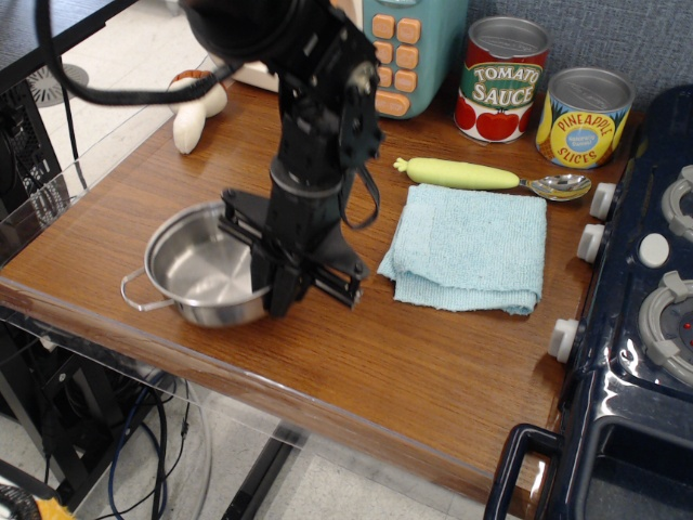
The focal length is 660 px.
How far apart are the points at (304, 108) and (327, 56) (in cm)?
6.3
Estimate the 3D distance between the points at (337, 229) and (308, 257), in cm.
3.0
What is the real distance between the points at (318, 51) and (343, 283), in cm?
15.4
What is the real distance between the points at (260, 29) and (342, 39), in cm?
5.5
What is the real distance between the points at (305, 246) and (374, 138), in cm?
7.4
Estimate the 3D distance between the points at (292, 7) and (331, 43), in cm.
4.5
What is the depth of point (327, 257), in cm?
37.6
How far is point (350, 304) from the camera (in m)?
0.387
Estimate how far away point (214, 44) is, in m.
0.240
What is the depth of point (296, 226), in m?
0.366
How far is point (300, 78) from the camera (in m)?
0.270
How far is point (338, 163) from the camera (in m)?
0.338
